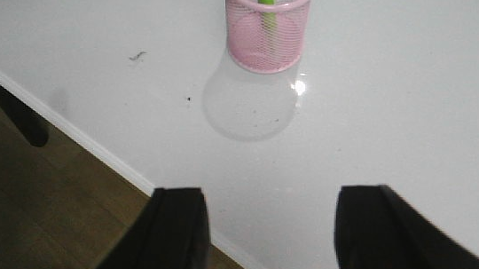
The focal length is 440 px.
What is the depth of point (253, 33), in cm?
39.1
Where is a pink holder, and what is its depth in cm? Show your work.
Location: (265, 34)
Opposite edges: (227, 10), (309, 0)
Span in pixels = √((309 - 227)² + (10 - 0)²) = 83 px
Actual span ≈ 7.3 cm
Depth = focal length × actual span / span in pixels = 440 × 7.3 / 83 = 38.7 cm
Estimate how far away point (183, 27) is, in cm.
47.1
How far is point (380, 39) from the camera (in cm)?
47.3
